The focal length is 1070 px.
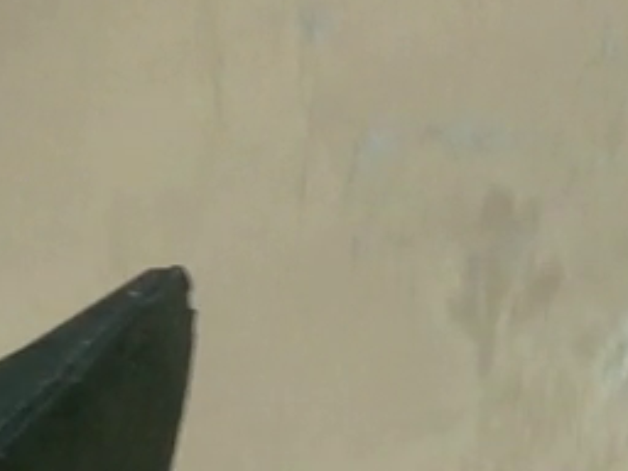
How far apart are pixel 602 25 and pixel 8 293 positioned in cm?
28.5

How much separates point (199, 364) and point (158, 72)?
5.49 inches

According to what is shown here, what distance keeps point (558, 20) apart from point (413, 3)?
0.066m

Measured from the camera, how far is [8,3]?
1.777ft

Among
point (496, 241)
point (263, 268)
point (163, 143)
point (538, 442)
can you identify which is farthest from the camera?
point (163, 143)

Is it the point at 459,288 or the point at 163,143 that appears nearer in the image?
the point at 459,288

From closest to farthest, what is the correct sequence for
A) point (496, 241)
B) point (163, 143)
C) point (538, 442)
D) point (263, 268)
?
point (538, 442) < point (496, 241) < point (263, 268) < point (163, 143)

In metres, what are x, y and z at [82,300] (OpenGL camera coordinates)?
(-0.099, -0.027, -0.479)

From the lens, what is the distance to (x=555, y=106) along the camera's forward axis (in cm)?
42.9

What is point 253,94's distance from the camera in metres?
0.479

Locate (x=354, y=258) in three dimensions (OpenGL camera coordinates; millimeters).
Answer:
(18, -9, -440)

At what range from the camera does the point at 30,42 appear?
0.530 metres

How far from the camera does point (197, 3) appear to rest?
50.3cm

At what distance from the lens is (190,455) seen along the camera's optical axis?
44.1 centimetres

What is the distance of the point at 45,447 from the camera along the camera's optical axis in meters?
0.094

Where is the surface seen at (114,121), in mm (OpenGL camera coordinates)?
(-91, 53, -500)

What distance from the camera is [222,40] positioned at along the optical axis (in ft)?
1.616

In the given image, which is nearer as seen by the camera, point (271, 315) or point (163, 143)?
point (271, 315)

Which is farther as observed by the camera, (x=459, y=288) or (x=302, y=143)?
(x=302, y=143)

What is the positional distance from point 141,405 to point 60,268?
14.93 inches

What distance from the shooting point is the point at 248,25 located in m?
0.490

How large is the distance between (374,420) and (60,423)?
1.081ft

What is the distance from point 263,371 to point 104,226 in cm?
10.4
